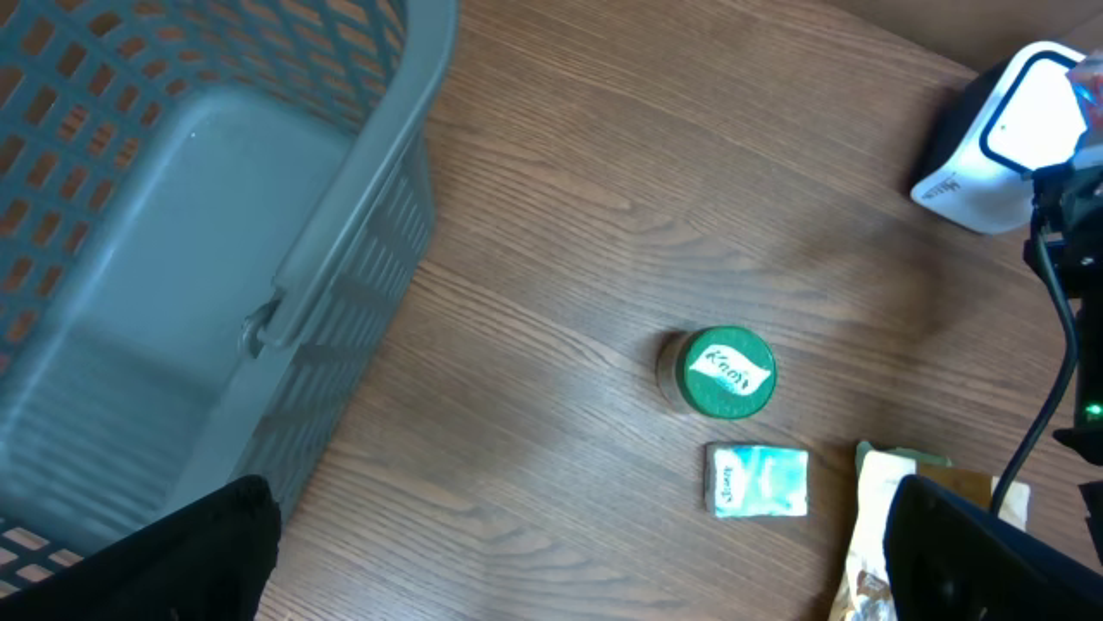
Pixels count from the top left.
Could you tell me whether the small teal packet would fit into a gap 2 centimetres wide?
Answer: No
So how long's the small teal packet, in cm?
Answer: 7.7 centimetres or so.
